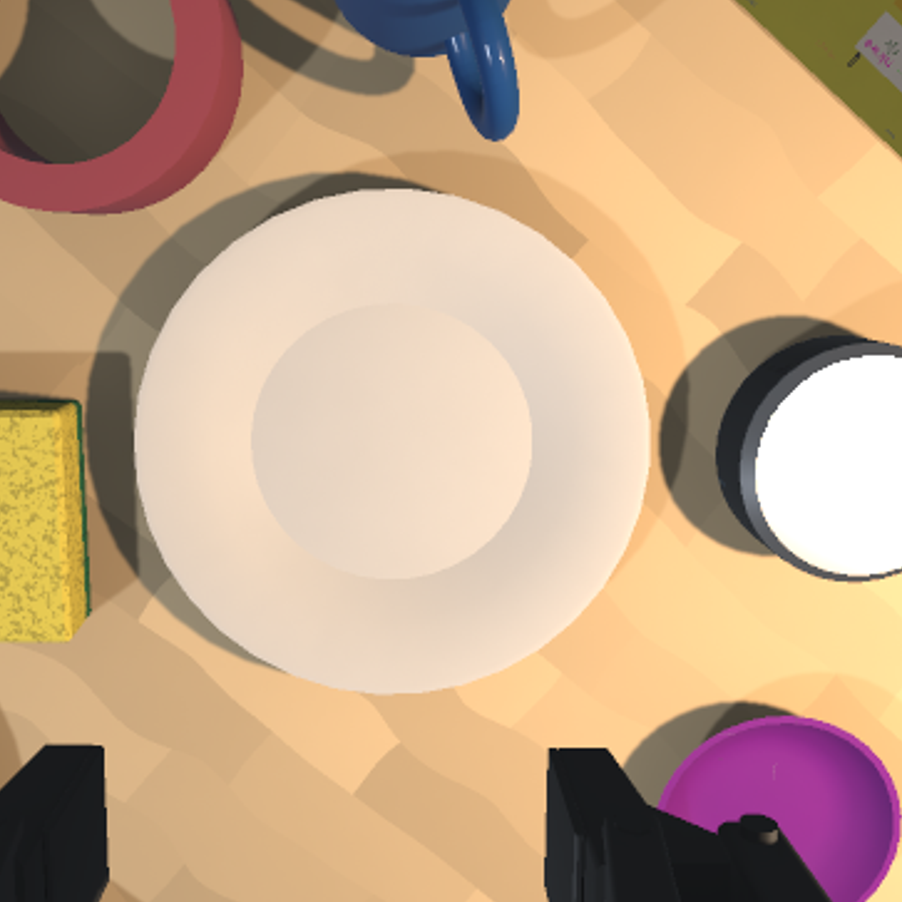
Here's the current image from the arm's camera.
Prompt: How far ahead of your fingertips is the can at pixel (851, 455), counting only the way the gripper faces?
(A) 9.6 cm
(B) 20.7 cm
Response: B

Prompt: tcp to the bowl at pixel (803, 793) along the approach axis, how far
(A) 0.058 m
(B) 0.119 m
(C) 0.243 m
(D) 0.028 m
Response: C

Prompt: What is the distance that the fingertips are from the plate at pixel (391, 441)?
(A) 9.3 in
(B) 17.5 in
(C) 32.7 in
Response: A

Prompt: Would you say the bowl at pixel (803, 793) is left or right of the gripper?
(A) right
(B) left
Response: A

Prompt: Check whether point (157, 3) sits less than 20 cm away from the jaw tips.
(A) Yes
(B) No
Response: B

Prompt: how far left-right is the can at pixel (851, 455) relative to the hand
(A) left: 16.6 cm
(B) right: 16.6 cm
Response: B

